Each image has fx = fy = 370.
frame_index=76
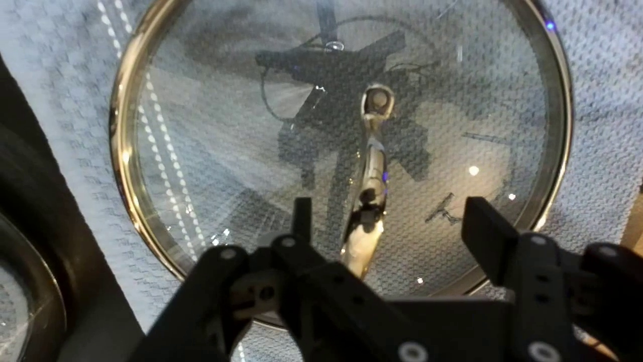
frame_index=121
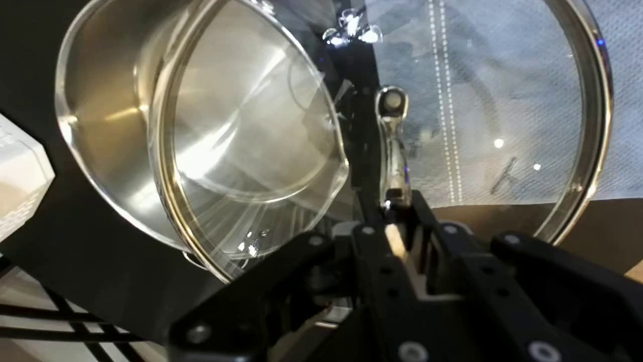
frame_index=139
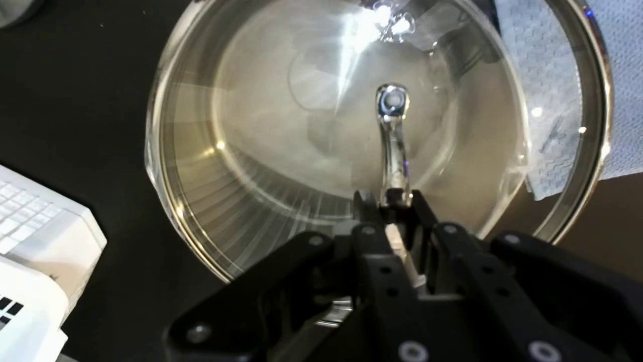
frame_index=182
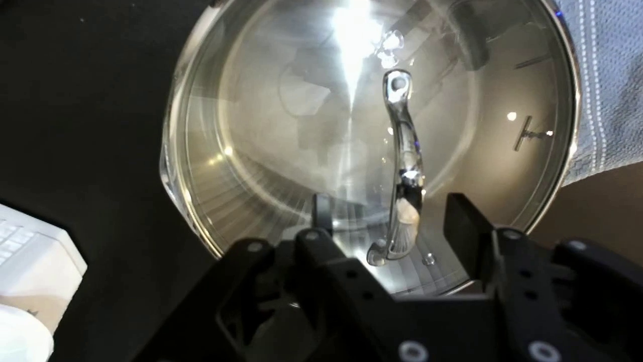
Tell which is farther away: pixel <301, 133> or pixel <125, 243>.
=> Pixel <125, 243>, I'd say.
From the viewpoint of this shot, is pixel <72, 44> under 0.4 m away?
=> yes
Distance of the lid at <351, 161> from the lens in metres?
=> Depth: 0.340 m.
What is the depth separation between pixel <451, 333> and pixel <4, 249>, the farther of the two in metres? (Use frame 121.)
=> 0.525 m more distance.
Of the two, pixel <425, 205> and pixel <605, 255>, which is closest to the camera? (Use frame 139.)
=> Closer: pixel <425, 205>
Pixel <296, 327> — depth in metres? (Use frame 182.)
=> The camera is 0.442 m from pixel <296, 327>.
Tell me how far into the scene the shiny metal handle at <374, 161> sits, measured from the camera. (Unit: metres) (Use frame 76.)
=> Approximately 0.146 m.
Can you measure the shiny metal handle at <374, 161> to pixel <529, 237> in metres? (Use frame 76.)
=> Close to 0.060 m.
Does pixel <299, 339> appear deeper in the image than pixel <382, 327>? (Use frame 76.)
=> yes
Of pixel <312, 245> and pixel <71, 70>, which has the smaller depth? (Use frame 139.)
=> The closer one is pixel <312, 245>.
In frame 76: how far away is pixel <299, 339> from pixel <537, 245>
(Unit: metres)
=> ~0.081 m
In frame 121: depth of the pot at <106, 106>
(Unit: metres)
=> It's 0.363 m away.
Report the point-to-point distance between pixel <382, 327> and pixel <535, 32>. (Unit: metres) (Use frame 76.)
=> About 0.171 m.
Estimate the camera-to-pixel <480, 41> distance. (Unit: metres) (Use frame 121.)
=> I'd estimate 0.333 m.
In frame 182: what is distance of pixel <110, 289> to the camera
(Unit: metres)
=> About 0.403 m.
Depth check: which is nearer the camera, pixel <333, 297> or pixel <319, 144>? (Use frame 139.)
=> It's pixel <333, 297>.
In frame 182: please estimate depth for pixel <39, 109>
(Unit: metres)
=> Somewhere near 0.312 m.
